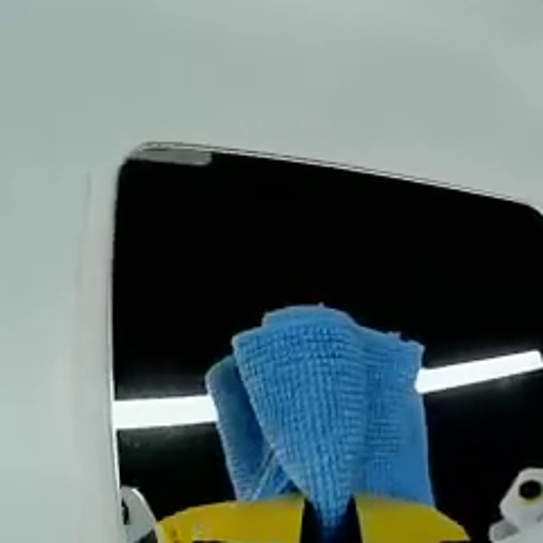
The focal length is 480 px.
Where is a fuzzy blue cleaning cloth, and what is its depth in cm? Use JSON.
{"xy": [314, 393], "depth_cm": 12.8}
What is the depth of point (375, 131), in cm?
22.9
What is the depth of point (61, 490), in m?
0.110
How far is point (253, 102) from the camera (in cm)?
20.3
